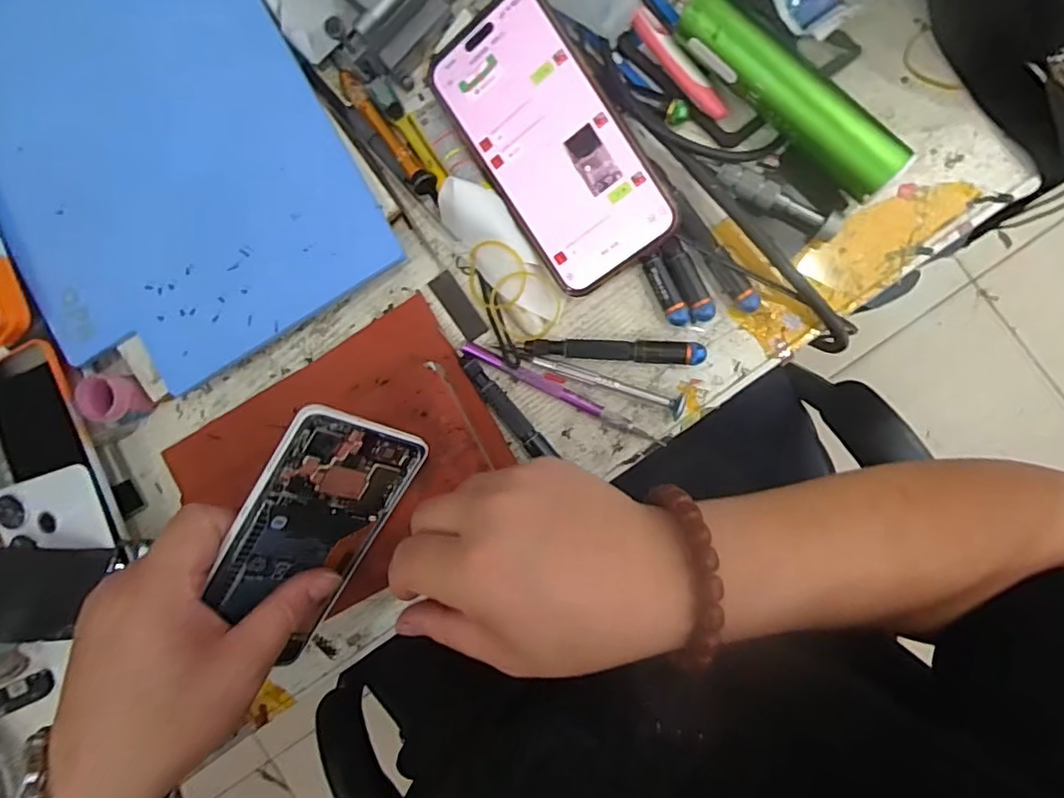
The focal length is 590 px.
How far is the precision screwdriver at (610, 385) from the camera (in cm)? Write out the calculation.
Edges: (534, 357), (682, 412)
Real size across the view ≈ 9.5 cm
Size in pixels = sqrt((682 - 534)^2 + (412 - 357)^2) = 158 px
Depth = focal length * real size / size in pixels = 590 * 9.5 / 158 = 35.5 cm
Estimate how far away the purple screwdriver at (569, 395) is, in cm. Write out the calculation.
Edges: (464, 344), (663, 444)
Real size across the view ≈ 13.5 cm
Size in pixels = sqrt((663 - 464)^2 + (444 - 344)^2) = 223 px
Depth = focal length * real size / size in pixels = 590 * 13.5 / 223 = 35.7 cm
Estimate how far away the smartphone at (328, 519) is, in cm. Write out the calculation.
Edges: (420, 438), (276, 665)
Real size across the view ≈ 14.3 cm
Size in pixels = sqrt((420 - 276)^2 + (665 - 438)^2) = 269 px
Depth = focal length * real size / size in pixels = 590 * 14.3 / 269 = 31.4 cm
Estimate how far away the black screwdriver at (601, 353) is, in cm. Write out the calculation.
Edges: (517, 346), (707, 354)
Real size across the view ≈ 11.4 cm
Size in pixels = sqrt((707 - 517)^2 + (354 - 346)^2) = 190 px
Depth = focal length * real size / size in pixels = 590 * 11.4 / 190 = 35.4 cm
